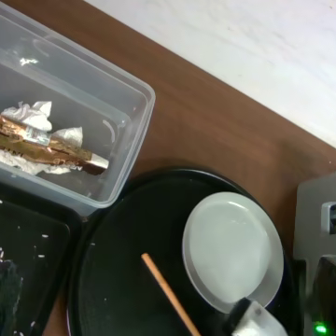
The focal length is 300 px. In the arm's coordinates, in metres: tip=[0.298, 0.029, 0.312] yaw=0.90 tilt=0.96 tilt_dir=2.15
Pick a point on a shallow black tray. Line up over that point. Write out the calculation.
Shallow black tray: pixel (31, 233)
Going straight down, the gripper lands at: (58, 297)
Error right in the picture ≈ -0.044 m
Error up in the picture ≈ 0.073 m
Picture right, in the arm's axes = (cos(yaw), sin(yaw)) = (cos(0.90), sin(0.90)) = (0.622, 0.783)
Picture up, in the arm's axes = (-sin(yaw), cos(yaw)) = (-0.783, 0.622)
Move = error right × picture right + error up × picture up = -0.044 × (0.622, 0.783) + 0.073 × (-0.783, 0.622) = (-0.085, 0.011) m
Goal = tip + move = (0.298, 0.029) + (-0.085, 0.011) = (0.213, 0.040) m
Length of the move = √((-0.085)² + 0.011²) = 0.086 m
Lined up already (within 0.02 m)? 0.086 ≥ 0.02, so no
